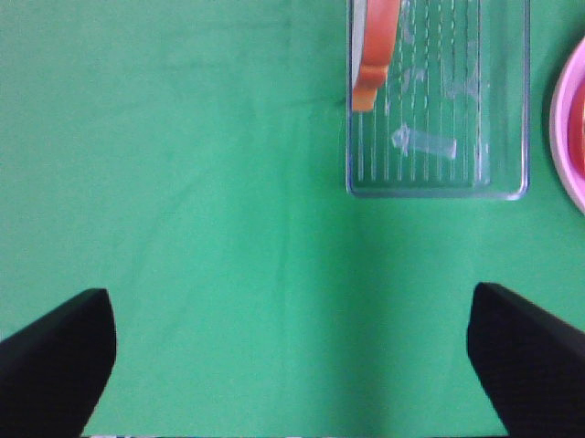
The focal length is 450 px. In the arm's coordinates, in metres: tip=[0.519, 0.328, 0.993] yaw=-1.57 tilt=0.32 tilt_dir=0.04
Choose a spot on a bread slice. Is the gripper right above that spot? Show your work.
Bread slice: pixel (374, 56)
Going straight down, the gripper lands at: (288, 224)
Error right in the picture: about 0.049 m
Error up in the picture: about 0.111 m
Picture right, in the arm's axes = (cos(yaw), sin(yaw)) = (cos(-1.57), sin(-1.57)) = (0.001, -1.000)
Picture up, in the arm's axes = (-sin(yaw), cos(yaw)) = (1.000, 0.001)
Move = error right * picture right + error up * picture up = 0.049 * (0.001, -1.000) + 0.111 * (1.000, 0.001) = (0.111, -0.049) m
Goal = tip + move = (0.519, 0.328) + (0.111, -0.049) = (0.630, 0.279) m
Distance to move = sqrt(0.111^2 + (-0.049)^2) = 0.121 m
Lined up (within 0.02 m)? 0.121 >= 0.02, so no
